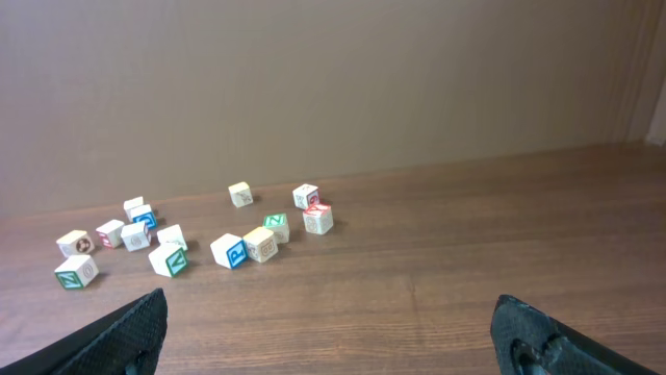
### what's the side-to-side gap from the fingers to the pale wooden cube seen at (260, 239)
Left by 8.9 centimetres.

### Does the green-faced cube seen at (276, 223) appear on the left or right relative to the tool tip?
Left.

### Camera-to-green-faced cube seen at (276, 223) range?
45.5 centimetres.

